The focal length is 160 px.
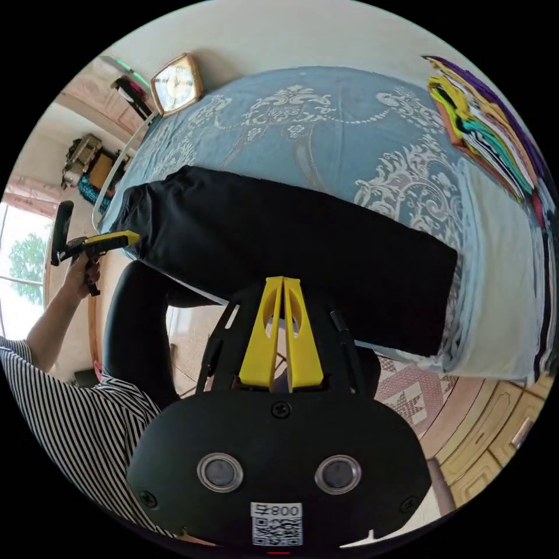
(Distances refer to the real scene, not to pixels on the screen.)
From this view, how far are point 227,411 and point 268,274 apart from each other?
215 millimetres

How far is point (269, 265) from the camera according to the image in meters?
0.254

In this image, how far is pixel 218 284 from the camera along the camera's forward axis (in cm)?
26.9

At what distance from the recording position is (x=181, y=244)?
0.316 metres

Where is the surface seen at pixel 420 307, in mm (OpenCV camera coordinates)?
(204, 33, 189)

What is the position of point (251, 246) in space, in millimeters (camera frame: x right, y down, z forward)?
(-53, -65, 266)

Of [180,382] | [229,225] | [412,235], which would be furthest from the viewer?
[180,382]

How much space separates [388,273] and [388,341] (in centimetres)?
9.8

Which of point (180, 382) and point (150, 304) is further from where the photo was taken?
point (180, 382)

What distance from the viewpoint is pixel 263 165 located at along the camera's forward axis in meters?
0.296

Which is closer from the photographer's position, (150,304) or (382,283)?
(382,283)

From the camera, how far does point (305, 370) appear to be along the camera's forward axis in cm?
6.3

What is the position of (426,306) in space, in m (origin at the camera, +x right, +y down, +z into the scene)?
(0.214, 0.032, 0.186)

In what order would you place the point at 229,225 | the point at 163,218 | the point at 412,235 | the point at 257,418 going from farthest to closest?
the point at 163,218 > the point at 229,225 > the point at 412,235 > the point at 257,418

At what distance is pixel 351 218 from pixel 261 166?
8.85 inches

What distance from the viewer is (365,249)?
217mm

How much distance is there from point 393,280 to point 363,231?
84 mm

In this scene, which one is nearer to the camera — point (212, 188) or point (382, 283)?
point (382, 283)

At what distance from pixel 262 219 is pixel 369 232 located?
0.575 ft

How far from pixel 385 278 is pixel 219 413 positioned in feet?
0.791

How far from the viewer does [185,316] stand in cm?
102.1

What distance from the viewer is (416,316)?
7.50 inches

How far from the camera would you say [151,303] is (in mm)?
345
